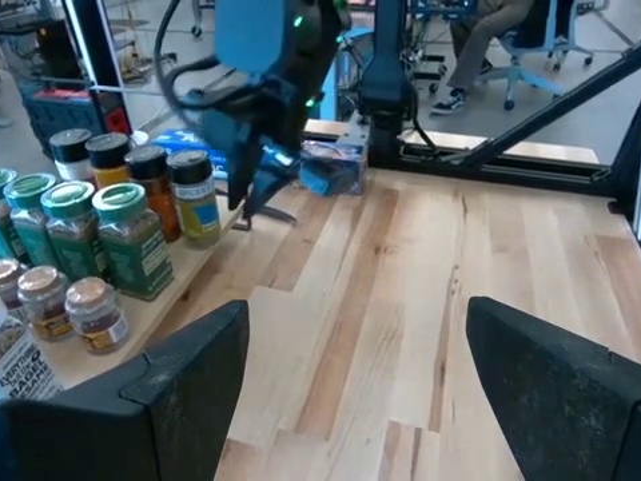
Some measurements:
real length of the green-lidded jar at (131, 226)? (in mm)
The estimated length of the green-lidded jar at (131, 226) is 112mm.
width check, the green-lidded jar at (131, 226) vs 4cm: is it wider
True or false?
True.
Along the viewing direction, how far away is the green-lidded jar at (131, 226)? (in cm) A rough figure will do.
The camera sees the green-lidded jar at (131, 226) at a depth of 38cm.
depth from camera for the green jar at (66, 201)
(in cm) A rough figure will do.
From the lens, the green jar at (66, 201) is about 37cm away.
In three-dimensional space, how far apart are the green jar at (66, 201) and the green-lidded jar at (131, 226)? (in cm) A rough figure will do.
Measured point to point, the green jar at (66, 201) and the green-lidded jar at (131, 226) are 6cm apart.
